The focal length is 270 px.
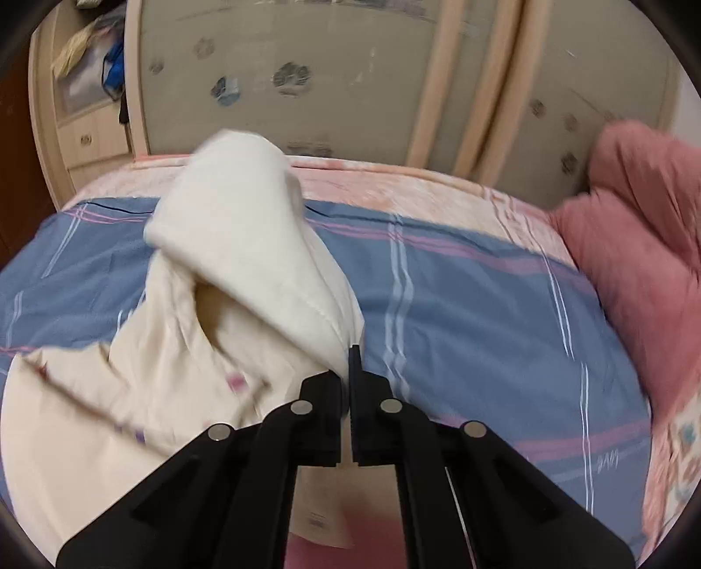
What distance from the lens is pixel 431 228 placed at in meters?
0.445

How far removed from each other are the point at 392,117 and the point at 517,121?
0.339 meters

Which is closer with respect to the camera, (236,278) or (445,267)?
(236,278)

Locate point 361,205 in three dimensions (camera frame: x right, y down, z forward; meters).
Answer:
(0.026, -0.139, 0.458)

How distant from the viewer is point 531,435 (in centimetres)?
21.3

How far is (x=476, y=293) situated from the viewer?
35.2cm

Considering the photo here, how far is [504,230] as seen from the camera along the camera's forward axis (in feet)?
1.634

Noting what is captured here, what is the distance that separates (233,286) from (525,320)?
0.385 meters

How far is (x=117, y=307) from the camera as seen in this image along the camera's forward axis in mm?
232

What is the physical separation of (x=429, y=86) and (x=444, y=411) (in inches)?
24.82

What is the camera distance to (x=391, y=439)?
2.74 inches

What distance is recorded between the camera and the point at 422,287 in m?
0.337

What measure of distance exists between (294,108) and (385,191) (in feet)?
0.989

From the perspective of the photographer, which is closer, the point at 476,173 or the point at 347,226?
the point at 347,226

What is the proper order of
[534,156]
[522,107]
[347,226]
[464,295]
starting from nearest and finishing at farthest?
[464,295] → [347,226] → [522,107] → [534,156]

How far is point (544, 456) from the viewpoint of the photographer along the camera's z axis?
0.193 meters

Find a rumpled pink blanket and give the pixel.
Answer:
(635, 228)

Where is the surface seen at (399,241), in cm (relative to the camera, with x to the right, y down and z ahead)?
(8.0, -6.7, 40.0)
